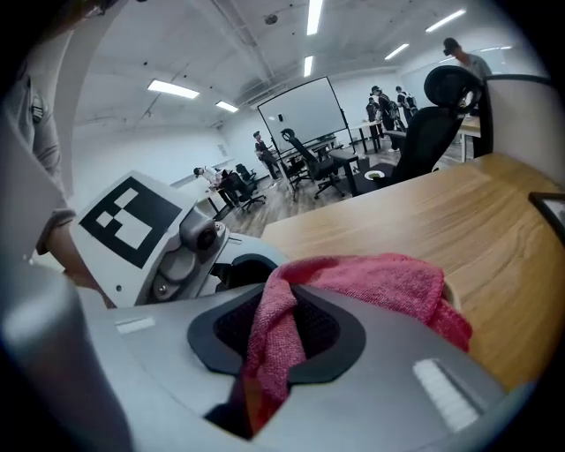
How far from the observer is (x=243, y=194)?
2843mm

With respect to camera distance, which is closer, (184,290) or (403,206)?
(184,290)

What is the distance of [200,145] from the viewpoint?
3971 millimetres

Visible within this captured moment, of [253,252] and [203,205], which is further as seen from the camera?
[203,205]

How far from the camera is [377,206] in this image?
0.21 m

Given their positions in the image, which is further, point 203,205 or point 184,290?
point 203,205

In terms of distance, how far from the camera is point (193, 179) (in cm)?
350.3

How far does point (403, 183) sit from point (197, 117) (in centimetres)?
583.4

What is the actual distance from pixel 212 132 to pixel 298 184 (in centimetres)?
466.1

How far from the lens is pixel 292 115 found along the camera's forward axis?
183.7cm

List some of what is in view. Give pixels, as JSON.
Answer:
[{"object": "cloth", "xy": [274, 327]}]

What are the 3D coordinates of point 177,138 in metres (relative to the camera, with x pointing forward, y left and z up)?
(3.057, 3.168, 2.564)

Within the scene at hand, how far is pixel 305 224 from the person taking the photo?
26.6cm

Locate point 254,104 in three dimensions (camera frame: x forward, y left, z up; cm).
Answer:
(416.2, 104.8, 459.2)

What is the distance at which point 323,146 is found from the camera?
2145 mm

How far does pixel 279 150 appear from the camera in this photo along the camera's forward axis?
2197mm

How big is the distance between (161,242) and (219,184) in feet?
9.22

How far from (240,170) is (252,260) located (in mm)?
6514
